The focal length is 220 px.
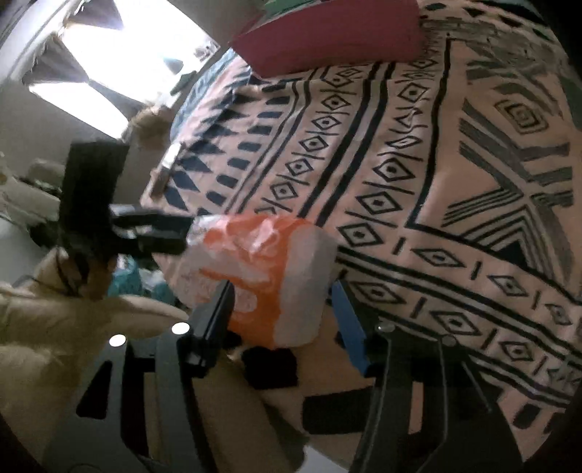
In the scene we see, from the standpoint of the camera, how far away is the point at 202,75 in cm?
179.7

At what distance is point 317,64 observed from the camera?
0.27 m

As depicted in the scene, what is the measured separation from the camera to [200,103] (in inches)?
19.50

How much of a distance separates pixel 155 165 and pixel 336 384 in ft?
7.34

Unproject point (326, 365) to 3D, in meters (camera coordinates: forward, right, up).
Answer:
(0.156, 0.036, -0.110)

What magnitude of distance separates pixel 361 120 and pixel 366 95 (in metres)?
0.04

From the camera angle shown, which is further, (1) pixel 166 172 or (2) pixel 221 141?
(1) pixel 166 172

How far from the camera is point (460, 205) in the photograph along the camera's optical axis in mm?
131

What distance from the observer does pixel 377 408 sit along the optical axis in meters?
0.04

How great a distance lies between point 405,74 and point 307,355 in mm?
309

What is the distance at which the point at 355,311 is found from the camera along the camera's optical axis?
0.08 metres

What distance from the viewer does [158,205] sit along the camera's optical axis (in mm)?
426

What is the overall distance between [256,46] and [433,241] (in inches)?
14.26

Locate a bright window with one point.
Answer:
[91,61]

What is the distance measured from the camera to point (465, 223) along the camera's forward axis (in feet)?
0.42

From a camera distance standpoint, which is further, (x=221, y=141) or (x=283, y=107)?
(x=221, y=141)

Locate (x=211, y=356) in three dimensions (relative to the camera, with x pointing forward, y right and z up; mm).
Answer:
(67, -25, -44)

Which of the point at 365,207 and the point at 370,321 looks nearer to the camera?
the point at 370,321
